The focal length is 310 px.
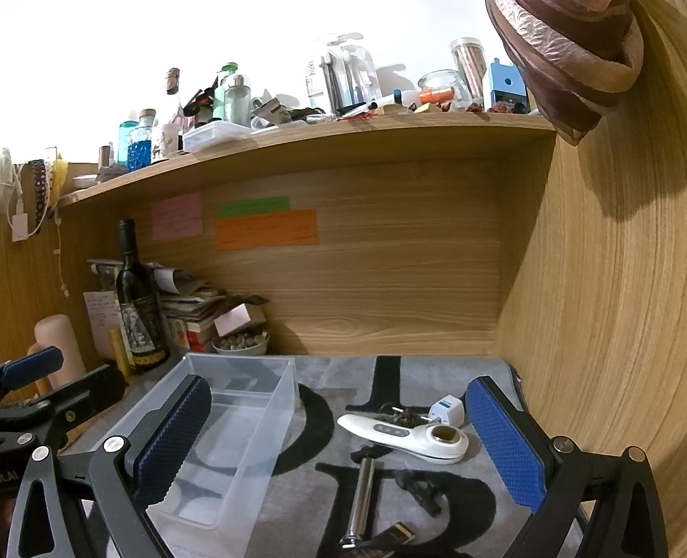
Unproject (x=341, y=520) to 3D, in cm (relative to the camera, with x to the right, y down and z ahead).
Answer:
(-0.1, 21.4, 20.9)

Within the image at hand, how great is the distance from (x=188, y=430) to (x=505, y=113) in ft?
1.151

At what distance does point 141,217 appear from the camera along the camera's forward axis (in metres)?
0.590

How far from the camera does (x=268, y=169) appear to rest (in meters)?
0.454

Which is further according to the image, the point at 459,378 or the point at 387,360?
the point at 387,360

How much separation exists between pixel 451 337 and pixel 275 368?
0.320 metres

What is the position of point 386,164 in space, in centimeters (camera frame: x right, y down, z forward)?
(7.3, -19.2, 48.2)

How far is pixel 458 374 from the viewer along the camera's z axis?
1.380 ft

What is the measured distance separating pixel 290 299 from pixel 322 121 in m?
0.354

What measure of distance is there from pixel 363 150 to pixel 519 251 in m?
0.261

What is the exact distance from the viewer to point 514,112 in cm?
24.7

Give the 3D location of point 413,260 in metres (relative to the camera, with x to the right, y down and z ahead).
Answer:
(0.119, -0.032, 0.512)

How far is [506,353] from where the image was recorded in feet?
1.428

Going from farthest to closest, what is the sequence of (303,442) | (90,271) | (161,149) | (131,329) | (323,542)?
(90,271) → (131,329) → (161,149) → (303,442) → (323,542)

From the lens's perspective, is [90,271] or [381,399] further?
[90,271]

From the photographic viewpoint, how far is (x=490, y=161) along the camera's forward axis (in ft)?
1.438

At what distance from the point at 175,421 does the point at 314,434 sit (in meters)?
0.297

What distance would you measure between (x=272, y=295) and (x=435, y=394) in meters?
0.343

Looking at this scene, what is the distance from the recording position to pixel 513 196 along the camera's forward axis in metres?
0.398

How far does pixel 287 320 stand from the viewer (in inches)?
22.61

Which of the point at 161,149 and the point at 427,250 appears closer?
the point at 161,149

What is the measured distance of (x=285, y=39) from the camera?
46.7cm

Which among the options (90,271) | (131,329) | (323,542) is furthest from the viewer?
(90,271)
